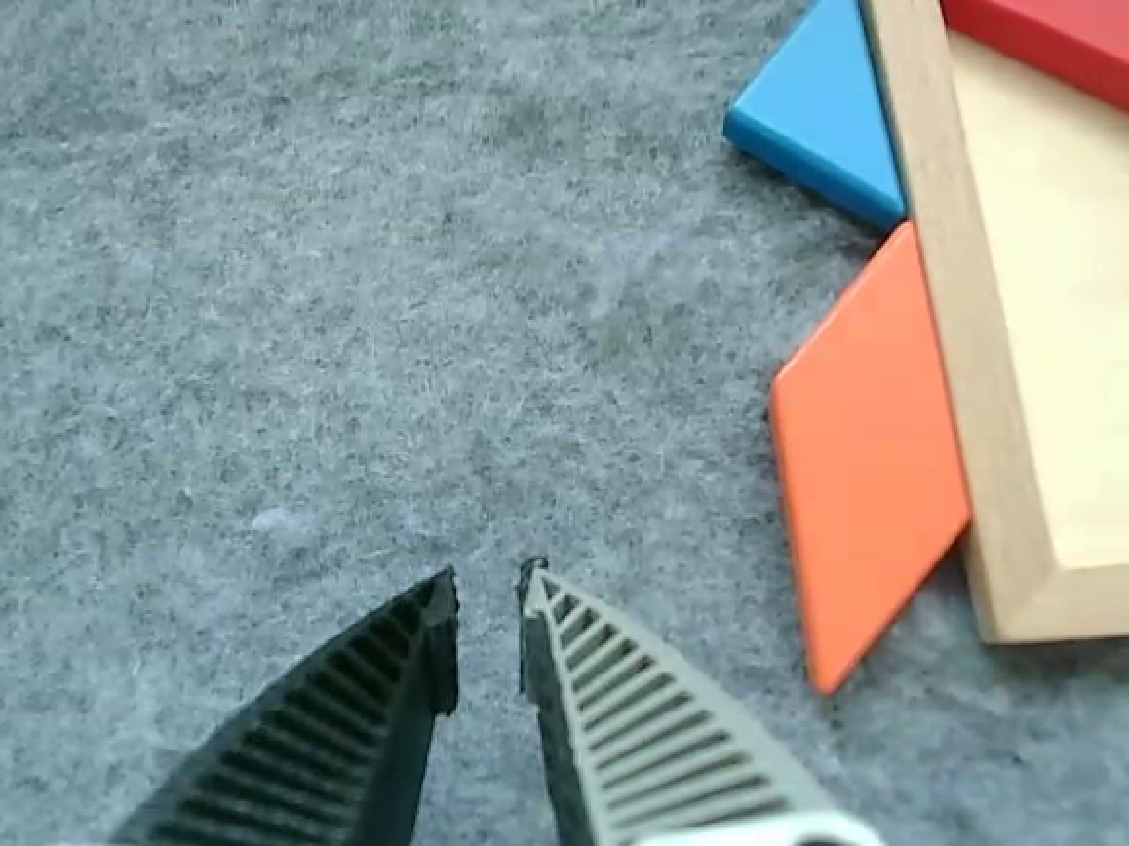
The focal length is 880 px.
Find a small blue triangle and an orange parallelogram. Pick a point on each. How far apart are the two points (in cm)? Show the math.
Small blue triangle: at (810, 117), depth: about 14.6 cm
Orange parallelogram: at (870, 476), depth: about 13.2 cm
Difference in the image plane: about 5.9 cm
Depth difference = 14.6 - 13.2 = 1.4 cm
Distance = sqrt(difference in the image plane^2 + depth difference^2) = sqrt(5.9^2 + 1.4^2) = 6.1 cm
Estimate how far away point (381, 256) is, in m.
0.167
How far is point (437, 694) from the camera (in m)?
0.121
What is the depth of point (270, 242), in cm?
17.1
